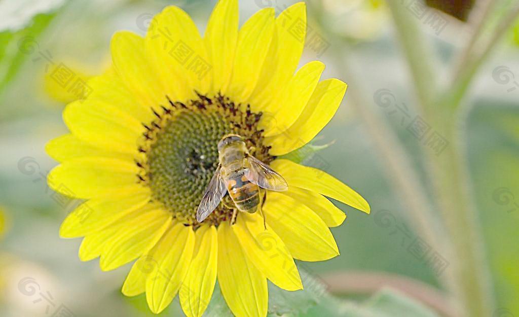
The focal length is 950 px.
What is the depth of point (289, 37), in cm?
19.4
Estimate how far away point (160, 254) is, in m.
0.206
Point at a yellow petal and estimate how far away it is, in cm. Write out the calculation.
Position in the image: (319, 183)
Edges: (271, 163), (369, 205)
Apparent size = sqrt((369 - 271)^2 + (205 - 163)^2) = 107 px
Physical size: about 2.1 cm
Distance = focal length * physical size / apparent size = 950 * 2.1 / 107 = 18.6 cm
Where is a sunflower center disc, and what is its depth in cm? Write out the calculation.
Position in the image: (194, 152)
Edges: (159, 202), (231, 102)
Apparent size = sqrt((231 - 159)^2 + (202 - 102)^2) = 123 px
Physical size: about 2.8 cm
Distance = focal length * physical size / apparent size = 950 * 2.8 / 123 = 21.6 cm
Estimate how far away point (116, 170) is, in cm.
21.7
